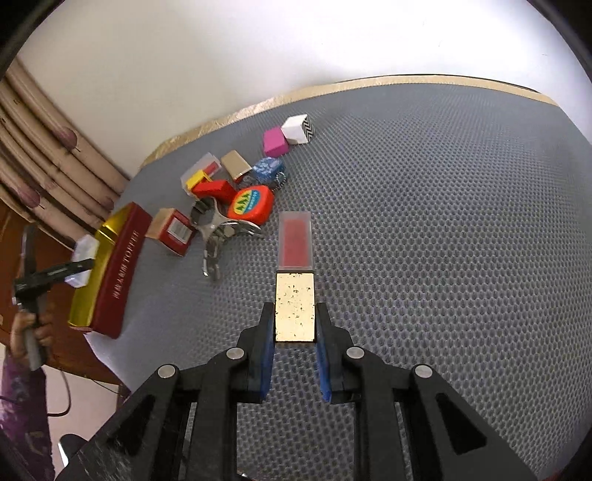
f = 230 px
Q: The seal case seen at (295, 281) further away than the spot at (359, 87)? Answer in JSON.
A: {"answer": false}
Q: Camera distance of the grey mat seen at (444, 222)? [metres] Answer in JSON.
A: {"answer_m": 0.139}
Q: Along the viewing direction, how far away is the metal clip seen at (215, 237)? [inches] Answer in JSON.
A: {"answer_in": 8.8}
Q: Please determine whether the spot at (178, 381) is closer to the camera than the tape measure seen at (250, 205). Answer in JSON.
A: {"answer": true}
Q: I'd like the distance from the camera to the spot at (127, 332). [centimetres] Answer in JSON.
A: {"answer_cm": 22.8}
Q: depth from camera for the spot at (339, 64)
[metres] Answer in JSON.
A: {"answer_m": 0.310}
